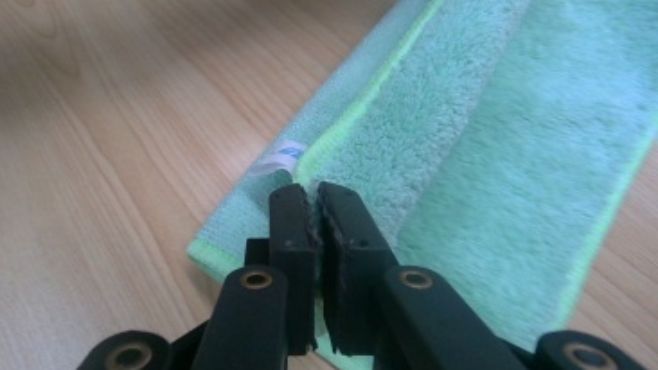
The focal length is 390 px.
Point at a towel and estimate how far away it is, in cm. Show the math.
Location: (479, 119)
Edges: (384, 18), (621, 195)
Size in pixels = √((621 − 384)² + (195 − 18)²) = 296 px
Actual size ≈ 14.1 cm
Depth = focal length × actual size ÷ size in pixels = 390 × 14.1 ÷ 296 = 18.6 cm
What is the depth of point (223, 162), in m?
0.18
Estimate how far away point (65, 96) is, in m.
0.21
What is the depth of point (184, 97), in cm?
20.6
